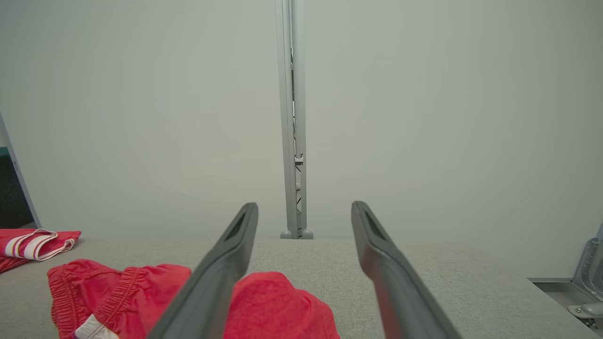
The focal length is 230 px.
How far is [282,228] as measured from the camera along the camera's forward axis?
77.3cm

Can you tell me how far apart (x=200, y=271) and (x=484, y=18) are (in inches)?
32.37

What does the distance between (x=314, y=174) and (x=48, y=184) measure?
3.114 feet

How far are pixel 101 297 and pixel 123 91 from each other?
0.660 m

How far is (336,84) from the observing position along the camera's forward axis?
2.148 ft

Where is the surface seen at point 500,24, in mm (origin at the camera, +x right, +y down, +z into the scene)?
(513, -369, 572)

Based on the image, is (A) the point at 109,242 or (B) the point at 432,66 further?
(B) the point at 432,66

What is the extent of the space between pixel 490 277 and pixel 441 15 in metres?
0.610

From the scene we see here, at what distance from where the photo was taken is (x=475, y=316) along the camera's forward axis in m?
0.283

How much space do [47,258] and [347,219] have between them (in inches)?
28.21

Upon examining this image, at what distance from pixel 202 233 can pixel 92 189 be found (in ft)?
1.359

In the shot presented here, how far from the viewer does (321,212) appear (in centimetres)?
75.9

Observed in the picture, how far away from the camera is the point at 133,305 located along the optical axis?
0.253 metres

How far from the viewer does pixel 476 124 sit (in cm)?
64.1

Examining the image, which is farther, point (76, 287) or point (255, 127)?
point (255, 127)

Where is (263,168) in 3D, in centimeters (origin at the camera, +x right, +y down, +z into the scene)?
(-11.4, 0.2, 72.6)

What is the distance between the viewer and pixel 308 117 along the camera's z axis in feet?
2.253

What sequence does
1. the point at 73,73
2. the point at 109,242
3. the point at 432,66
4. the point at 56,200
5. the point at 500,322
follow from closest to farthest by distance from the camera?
1. the point at 500,322
2. the point at 109,242
3. the point at 432,66
4. the point at 73,73
5. the point at 56,200

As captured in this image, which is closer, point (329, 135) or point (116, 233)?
point (329, 135)

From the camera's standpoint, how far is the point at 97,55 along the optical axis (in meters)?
0.674

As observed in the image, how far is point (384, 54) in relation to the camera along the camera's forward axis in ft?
2.044

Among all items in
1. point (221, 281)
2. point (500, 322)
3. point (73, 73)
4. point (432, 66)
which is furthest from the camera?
point (73, 73)

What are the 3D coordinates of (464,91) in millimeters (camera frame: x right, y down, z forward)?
(448, -209, 624)
